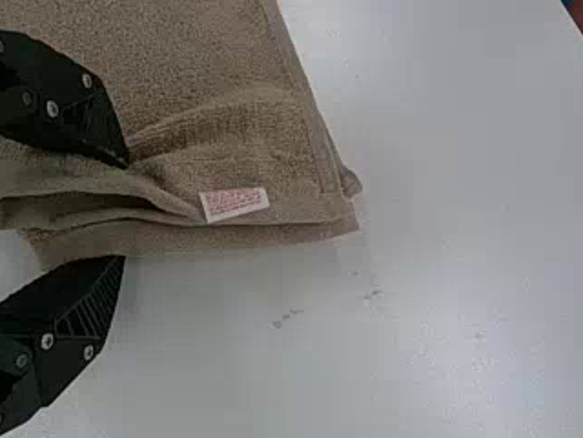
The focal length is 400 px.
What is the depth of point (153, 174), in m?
0.183
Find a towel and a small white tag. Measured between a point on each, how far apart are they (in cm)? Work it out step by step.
Towel: pixel (237, 181), depth ≈ 19.4 cm
Small white tag: pixel (226, 205), depth ≈ 18.6 cm
Difference in the image plane ≈ 1.3 cm
Depth difference = 19.4 - 18.6 = 0.8 cm
Distance = √(difference in the image plane² + depth difference²) = √(1.3² + 0.8²) = 1.5 cm
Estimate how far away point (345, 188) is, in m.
0.216
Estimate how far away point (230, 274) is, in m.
0.200
